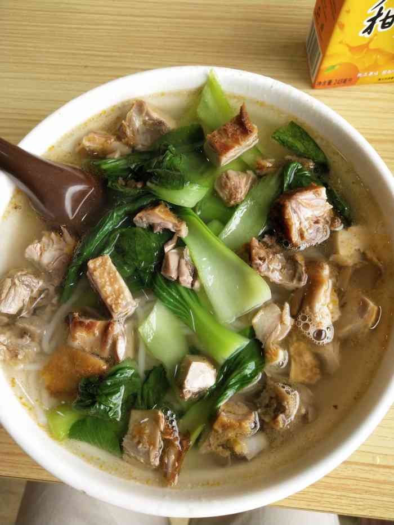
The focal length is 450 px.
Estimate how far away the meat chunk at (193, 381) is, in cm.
21.3
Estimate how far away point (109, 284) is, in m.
0.21
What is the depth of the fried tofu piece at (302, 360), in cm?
23.0
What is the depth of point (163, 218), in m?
0.22
